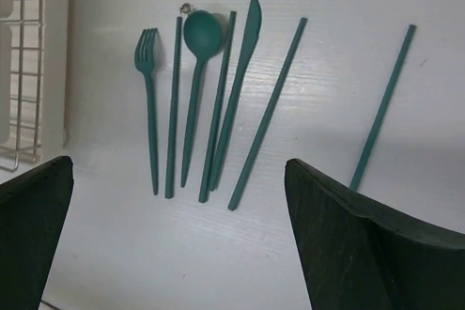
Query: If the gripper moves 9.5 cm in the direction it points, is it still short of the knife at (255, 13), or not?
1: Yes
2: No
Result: 1
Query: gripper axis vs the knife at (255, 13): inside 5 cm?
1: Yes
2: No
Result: 2
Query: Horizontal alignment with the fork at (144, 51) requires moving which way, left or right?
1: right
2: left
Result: 2
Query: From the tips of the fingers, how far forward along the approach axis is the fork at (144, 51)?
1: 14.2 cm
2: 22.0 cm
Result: 2
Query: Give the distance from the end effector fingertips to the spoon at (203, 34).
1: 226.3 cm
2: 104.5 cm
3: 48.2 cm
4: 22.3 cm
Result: 4
